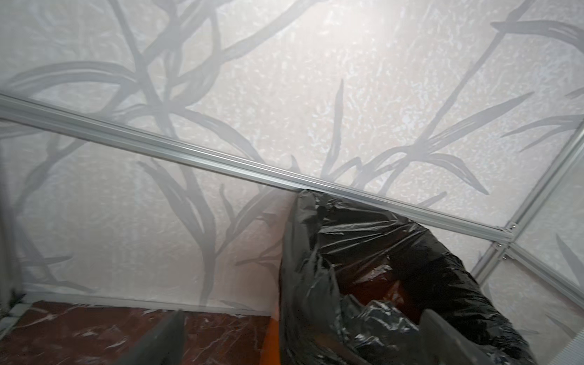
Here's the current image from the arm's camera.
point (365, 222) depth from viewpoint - 48.8 centimeters
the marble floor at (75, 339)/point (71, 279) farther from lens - Point (71, 279)
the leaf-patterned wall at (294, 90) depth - 46.2 centimeters
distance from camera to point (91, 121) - 42.6 centimeters
